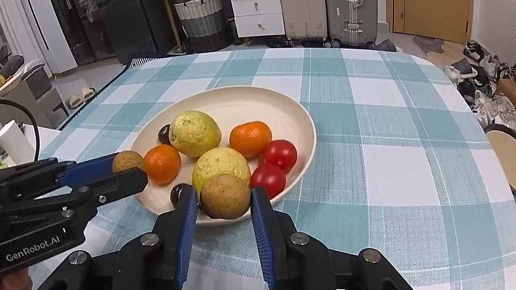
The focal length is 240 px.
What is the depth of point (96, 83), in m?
2.039
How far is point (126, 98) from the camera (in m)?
0.436
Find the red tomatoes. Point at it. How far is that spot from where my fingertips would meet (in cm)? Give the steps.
Where the fingertips would meet: pixel (224, 201), depth ≈ 12.9 cm
Red tomatoes: pixel (279, 155), depth ≈ 19.9 cm
Forward = object depth - fingertip depth = 19.9 - 12.9 = 7.0 cm
Right of the fingertips ≈ 4.7 cm
Down from the fingertips ≈ -1.9 cm
Distance = √(forward² + right² + down²) = √(7.0² + 4.7² + (-1.9)²) = 8.6 cm
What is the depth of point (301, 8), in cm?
137.4
